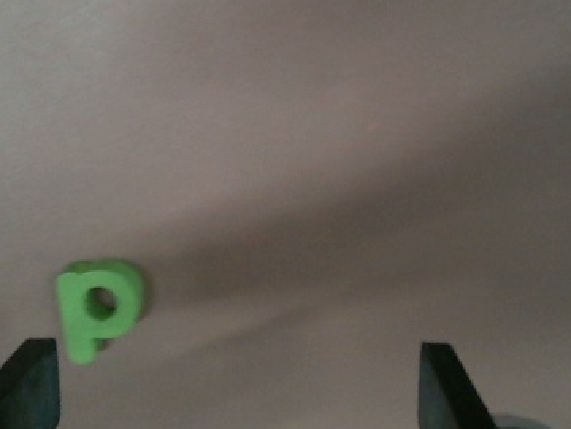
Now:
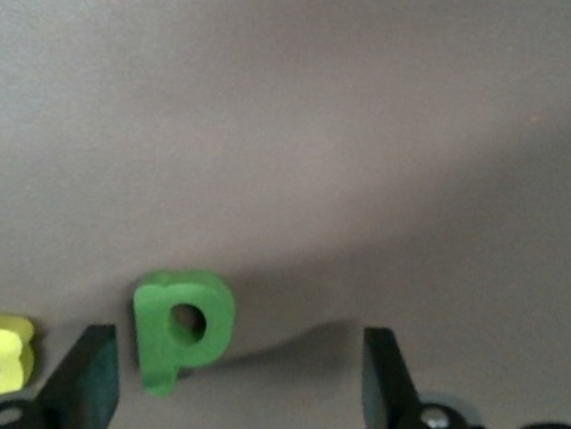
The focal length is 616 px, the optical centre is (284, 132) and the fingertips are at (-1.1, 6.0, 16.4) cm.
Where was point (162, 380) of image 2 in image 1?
[83, 351]
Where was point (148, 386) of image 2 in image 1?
[71, 355]
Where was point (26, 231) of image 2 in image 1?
out of view
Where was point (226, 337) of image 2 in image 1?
[135, 313]
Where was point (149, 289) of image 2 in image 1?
[69, 276]
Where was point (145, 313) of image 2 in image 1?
[65, 296]
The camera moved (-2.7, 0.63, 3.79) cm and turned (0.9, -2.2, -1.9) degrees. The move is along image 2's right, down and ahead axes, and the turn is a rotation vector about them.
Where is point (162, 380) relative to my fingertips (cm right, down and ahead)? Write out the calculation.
In image 1: (83, 351)
Lens distortion: small
Without the rotation = (83, 351) rotated by (-0.9, 2.2, 1.9) degrees = (101, 353)
Disparity in x = 101 - 162 = -61 px
Pixels from centre = 101 - 284 = -183 px
Depth = (focal length * move right - pixels from centre * move ahead) / disparity = (616 * (-2.7) - (-183) * 3.79) / (-61) = (-1663.2 - (-693.57)) / (-61) = -969.63 / (-61) = 15.9 cm
Right of the camera = (x - centre x) * depth / focal length = (162 - 284) * 15.9 / 616 = -3.1 cm
Down from the camera = (y - centre y) * depth / focal length = (380 - 132) * 15.9 / 616 = 6.4 cm
Offset = (right, down, depth) - fingertips = (-3.1, 6.4, 15.9) - (-1.1, 6.0, 16.4) = (-2.0, 0.4, -0.5) cm
Between the fingers? maybe
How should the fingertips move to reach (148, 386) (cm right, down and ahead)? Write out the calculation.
In image 1: (71, 355)
Lens distortion: small
Without the rotation = (71, 355) rotated by (-0.9, 2.2, 1.9) degrees = (89, 356)
Disparity in x = 89 - 148 = -59 px
Pixels from centre = 89 - 284 = -195 px
Depth = (focal length * move right - pixels from centre * move ahead) / disparity = (616 * (-2.7) - (-195) * 3.79) / (-59) = (-1663.2 - (-739.05)) / (-59) = -924.15 / (-59) = 15.7 cm
Right of the camera = (x - centre x) * depth / focal length = (148 - 284) * 15.7 / 616 = -3.5 cm
Down from the camera = (y - centre y) * depth / focal length = (386 - 132) * 15.7 / 616 = 6.5 cm
Offset = (right, down, depth) - fingertips = (-3.5, 6.5, 15.7) - (-1.1, 6.0, 16.4) = (-2.4, 0.5, -0.7) cm
Between the fingers? maybe
